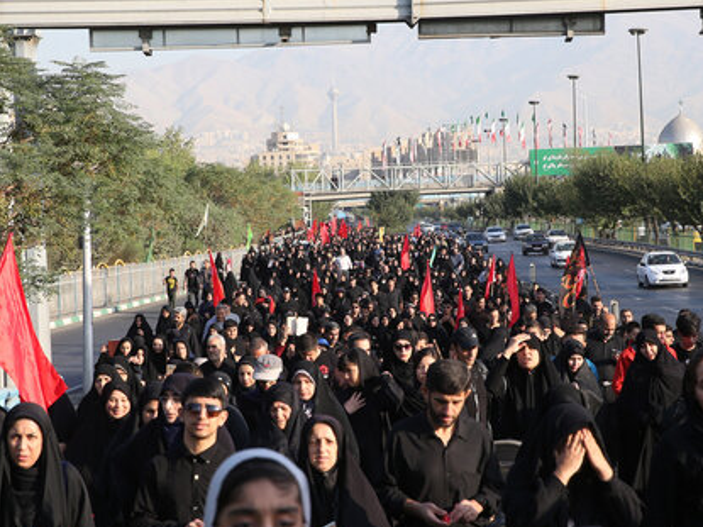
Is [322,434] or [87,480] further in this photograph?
[87,480]

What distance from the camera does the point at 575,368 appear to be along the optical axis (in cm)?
945

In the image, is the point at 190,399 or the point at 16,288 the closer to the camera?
the point at 190,399

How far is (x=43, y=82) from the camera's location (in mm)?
18291

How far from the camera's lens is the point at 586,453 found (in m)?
5.27

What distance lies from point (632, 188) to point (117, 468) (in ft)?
233

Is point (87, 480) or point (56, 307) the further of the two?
point (56, 307)

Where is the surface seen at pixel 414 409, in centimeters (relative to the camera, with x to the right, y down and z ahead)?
(40, 92, 903)

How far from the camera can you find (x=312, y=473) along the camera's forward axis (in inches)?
243

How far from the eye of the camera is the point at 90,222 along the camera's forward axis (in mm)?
18205

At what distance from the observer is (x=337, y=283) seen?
2578 cm

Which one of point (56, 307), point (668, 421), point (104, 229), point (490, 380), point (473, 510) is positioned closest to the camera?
point (473, 510)

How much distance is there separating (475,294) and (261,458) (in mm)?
20715

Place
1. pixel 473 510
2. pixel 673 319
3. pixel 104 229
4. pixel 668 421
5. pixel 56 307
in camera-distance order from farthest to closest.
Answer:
pixel 56 307 > pixel 673 319 > pixel 104 229 > pixel 668 421 > pixel 473 510

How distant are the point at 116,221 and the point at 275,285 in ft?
26.8

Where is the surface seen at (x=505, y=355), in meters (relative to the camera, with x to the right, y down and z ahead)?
(1.04, 0.62, 9.62)

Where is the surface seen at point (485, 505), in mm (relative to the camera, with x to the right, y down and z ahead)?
(571, 1033, 6075)

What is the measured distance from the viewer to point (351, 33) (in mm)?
16561

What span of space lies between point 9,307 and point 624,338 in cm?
611

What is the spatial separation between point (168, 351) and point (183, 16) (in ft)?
13.1

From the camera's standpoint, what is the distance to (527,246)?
72571 mm

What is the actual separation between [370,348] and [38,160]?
6.13 metres

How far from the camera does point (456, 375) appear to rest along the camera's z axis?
20.0 feet
